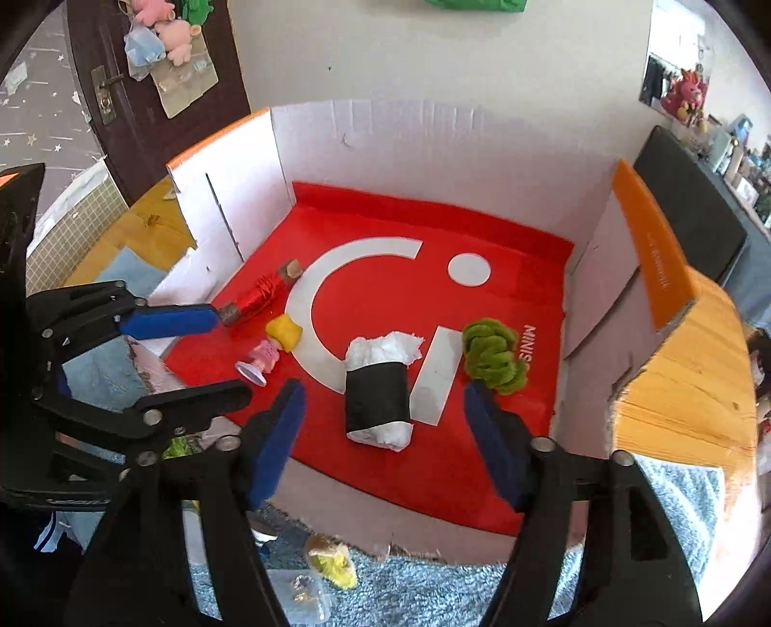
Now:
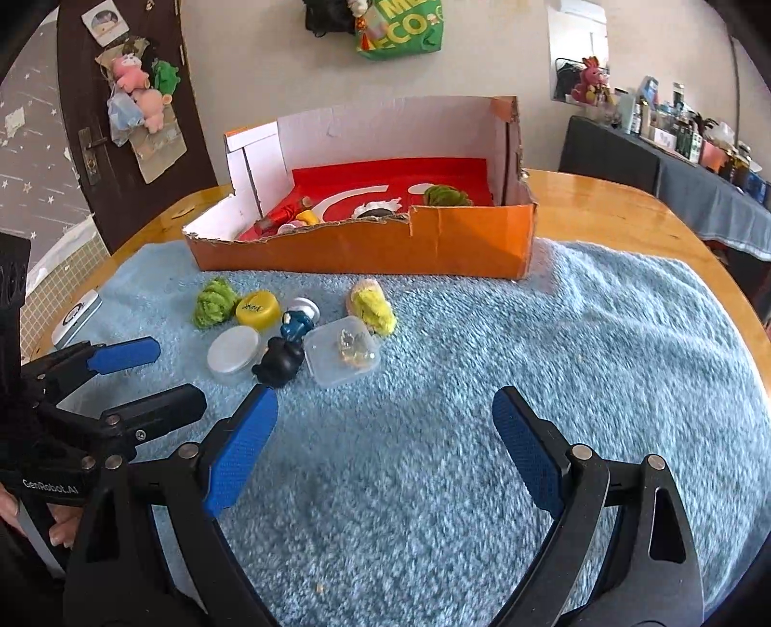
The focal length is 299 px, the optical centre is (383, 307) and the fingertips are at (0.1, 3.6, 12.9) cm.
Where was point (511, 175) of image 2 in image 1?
[604, 349]
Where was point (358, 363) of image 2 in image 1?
[307, 603]
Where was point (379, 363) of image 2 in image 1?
[330, 608]
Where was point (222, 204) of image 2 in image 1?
[179, 267]
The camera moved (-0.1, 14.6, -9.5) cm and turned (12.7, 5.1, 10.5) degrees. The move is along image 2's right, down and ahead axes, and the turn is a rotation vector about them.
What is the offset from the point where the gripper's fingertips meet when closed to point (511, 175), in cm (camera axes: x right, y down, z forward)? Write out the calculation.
Same point in image 1: (604, 349)
Lens distortion: too large to triangulate
Depth: about 21.8 cm
Right of the camera: about 10.9 cm
Down from the camera: about -11.2 cm
From the fingertips = (right, down, depth) - fingertips = (10.9, -11.2, 21.8) - (0.1, 3.6, 12.9) = (10.8, -14.8, 8.9) cm
If I closed now, would that point be between the fingertips? no
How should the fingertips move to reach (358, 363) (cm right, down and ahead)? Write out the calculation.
Same point in image 1: (307, 603)
Lens distortion: too large to triangulate
Depth: about 13.6 cm
Right of the camera = (x - centre x) * depth / focal length = (358 - 383) * 13.6 / 299 = -1.1 cm
Down from the camera = (y - centre y) * depth / focal length = (363 - 307) * 13.6 / 299 = 2.5 cm
From the fingertips = (right, down, depth) - fingertips = (-1.1, 2.5, 13.6) - (0.1, 3.6, 12.9) = (-1.2, -1.1, 0.7) cm
If I closed now, would that point be between the fingertips? maybe
